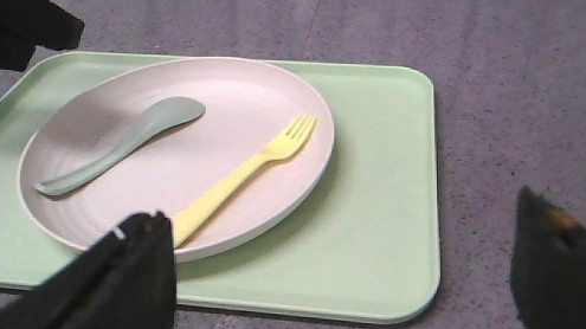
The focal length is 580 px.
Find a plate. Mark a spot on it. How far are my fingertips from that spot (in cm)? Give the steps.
Where the fingertips would meet: pixel (342, 250), depth ≈ 11.7 cm
Plate: pixel (251, 98), depth ≈ 50.4 cm
Ahead = object depth − fingertip depth = 50.4 − 11.7 = 38.7 cm
Right of the fingertips ≈ -6.9 cm
Down from the fingertips ≈ -2.5 cm
Total distance = √(ahead² + right² + down²) = √(38.7² + (-6.9)² + (-2.5)²) = 39.4 cm
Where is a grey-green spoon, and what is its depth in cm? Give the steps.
Pixel: (174, 110)
Edge pixels: (38, 191), (194, 99)
Size in pixels = √((194 − 38)² + (191 − 99)²) = 181 px
Actual size ≈ 13.6 cm
Distance from the camera = focal length × actual size ÷ size in pixels = 580 × 13.6 ÷ 181 = 43.6 cm
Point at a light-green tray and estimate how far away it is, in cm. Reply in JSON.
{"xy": [353, 257], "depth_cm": 36.8}
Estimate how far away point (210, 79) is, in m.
0.516
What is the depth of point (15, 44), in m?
0.375
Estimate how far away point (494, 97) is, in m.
0.512
